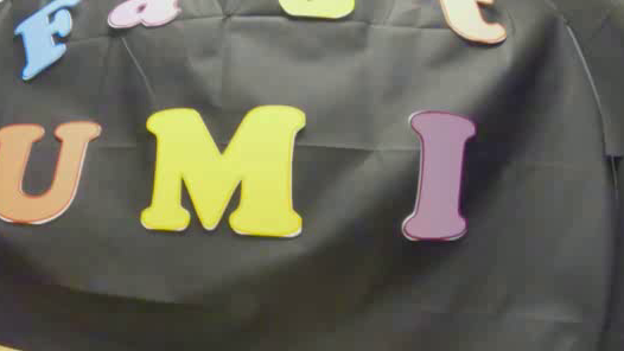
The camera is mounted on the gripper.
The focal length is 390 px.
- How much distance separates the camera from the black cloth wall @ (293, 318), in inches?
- 28.4 in
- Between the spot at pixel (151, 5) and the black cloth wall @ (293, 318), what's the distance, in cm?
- 99.8 cm
